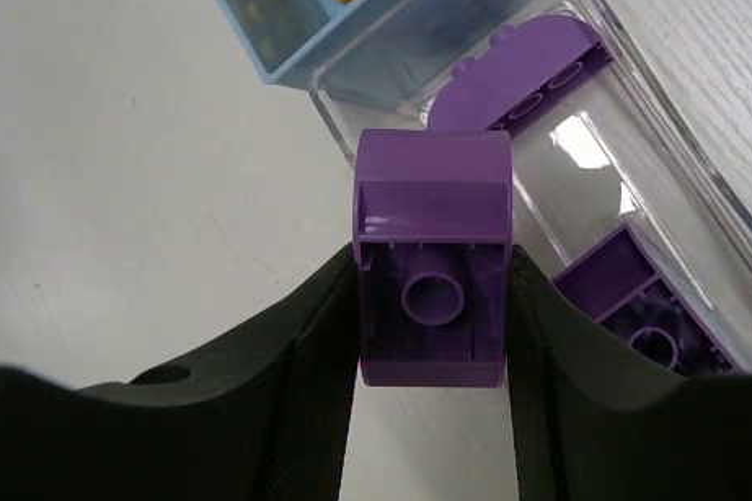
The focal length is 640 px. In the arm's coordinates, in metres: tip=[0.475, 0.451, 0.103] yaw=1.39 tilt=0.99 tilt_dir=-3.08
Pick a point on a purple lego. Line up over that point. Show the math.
Purple lego: at (431, 191)
Spot straight below the gripper: (435, 260)
Error right in the image ~ 0.008 m
Error up in the image ~ 0.015 m
Image right, in the arm's axes = (cos(yaw), sin(yaw)) = (cos(1.39), sin(1.39)) = (0.180, 0.984)
Image up, in the arm's axes = (-sin(yaw), cos(yaw)) = (-0.984, 0.180)
Move = error right * image right + error up * image up = 0.008 * (0.180, 0.984) + 0.015 * (-0.984, 0.180) = (-0.013, 0.011) m
New position = tip + move = (0.475, 0.451) + (-0.013, 0.011) = (0.462, 0.462) m
Length of the move = sqrt((-0.013)**2 + 0.011**2) = 0.017 m
Lined up to begin with (within 0.02 m)? 0.017 < 0.02, so yes
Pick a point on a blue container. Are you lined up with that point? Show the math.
Blue container: at (283, 8)
Spot straight below the gripper: (435, 260)
Error right in the image ~ -0.076 m
Error up in the image ~ 0.083 m
Image right, in the arm's axes = (cos(yaw), sin(yaw)) = (cos(1.39), sin(1.39)) = (0.180, 0.984)
Image up, in the arm's axes = (-sin(yaw), cos(yaw)) = (-0.984, 0.180)
Move = error right * image right + error up * image up = -0.076 * (0.180, 0.984) + 0.083 * (-0.984, 0.180) = (-0.095, -0.060) m
New position = tip + move = (0.475, 0.451) + (-0.095, -0.060) = (0.380, 0.391) m
Length of the move = sqrt((-0.095)**2 + (-0.060)**2) = 0.112 m
Lined up (within 0.02 m)? 0.112 >= 0.02, so no
